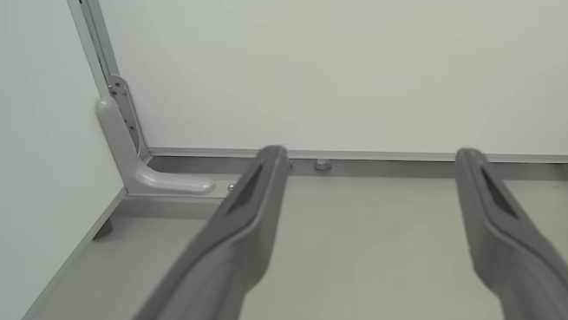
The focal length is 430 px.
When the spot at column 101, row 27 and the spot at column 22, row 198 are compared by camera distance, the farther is the spot at column 101, row 27.
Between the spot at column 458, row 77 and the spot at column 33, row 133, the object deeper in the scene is the spot at column 458, row 77.
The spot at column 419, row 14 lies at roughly 674 millimeters from the camera.
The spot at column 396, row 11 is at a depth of 680 millimeters.
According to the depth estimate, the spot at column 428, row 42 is 699 millimeters from the camera.
